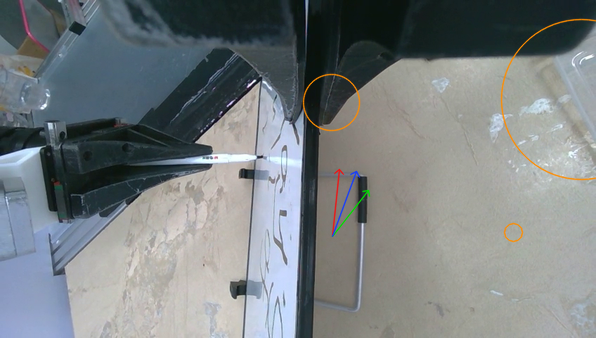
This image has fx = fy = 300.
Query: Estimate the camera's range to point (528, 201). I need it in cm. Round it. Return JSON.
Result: {"estimate_cm": 27}
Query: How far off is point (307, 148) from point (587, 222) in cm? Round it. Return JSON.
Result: {"estimate_cm": 29}
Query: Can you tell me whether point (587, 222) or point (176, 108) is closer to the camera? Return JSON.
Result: {"estimate": "point (587, 222)"}
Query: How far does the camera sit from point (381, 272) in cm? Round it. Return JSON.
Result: {"estimate_cm": 33}
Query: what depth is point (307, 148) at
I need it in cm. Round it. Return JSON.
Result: {"estimate_cm": 11}
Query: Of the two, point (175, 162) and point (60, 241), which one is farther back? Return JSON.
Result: {"estimate": "point (60, 241)"}
